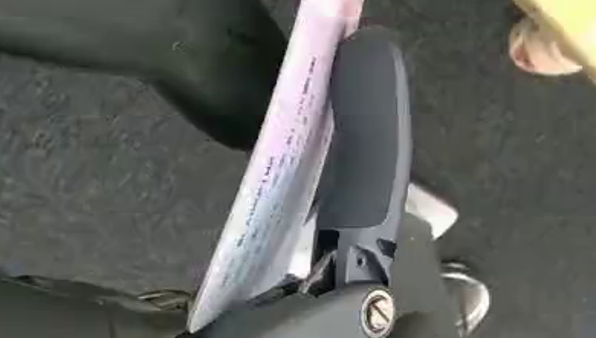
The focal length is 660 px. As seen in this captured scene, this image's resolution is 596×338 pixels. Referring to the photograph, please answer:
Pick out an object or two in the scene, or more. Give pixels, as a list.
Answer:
- card (301,124)

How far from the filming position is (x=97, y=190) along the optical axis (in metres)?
1.169

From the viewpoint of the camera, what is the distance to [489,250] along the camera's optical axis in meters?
1.494

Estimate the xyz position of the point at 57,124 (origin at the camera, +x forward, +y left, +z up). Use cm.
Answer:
(107.0, 38.8, 7.1)

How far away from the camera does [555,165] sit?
1.366m

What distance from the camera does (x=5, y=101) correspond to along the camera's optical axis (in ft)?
3.369

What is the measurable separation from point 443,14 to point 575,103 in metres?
0.370

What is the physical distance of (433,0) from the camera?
42.02 inches

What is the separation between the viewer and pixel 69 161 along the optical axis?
1.121 meters

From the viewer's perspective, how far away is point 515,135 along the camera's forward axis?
1287 millimetres

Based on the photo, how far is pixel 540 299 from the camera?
1.657 metres

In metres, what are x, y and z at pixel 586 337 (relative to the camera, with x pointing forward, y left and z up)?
(1.814, -0.799, -0.467)

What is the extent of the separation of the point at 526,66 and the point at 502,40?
0.203 feet
